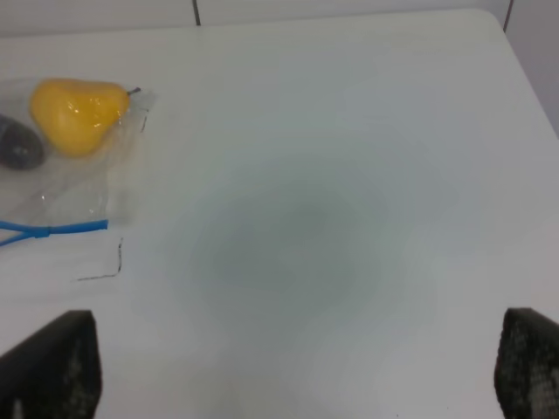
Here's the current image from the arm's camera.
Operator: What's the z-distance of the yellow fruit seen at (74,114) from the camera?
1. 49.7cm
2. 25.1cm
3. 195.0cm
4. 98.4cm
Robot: 1
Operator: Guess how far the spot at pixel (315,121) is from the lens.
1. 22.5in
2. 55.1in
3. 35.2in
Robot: 1
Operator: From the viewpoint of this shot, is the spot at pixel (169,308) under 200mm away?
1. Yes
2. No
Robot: 2
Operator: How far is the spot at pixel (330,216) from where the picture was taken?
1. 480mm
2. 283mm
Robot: 1
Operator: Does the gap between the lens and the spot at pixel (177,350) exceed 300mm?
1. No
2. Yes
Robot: 2
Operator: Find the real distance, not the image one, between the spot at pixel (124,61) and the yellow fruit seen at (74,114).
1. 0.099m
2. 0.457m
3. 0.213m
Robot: 3
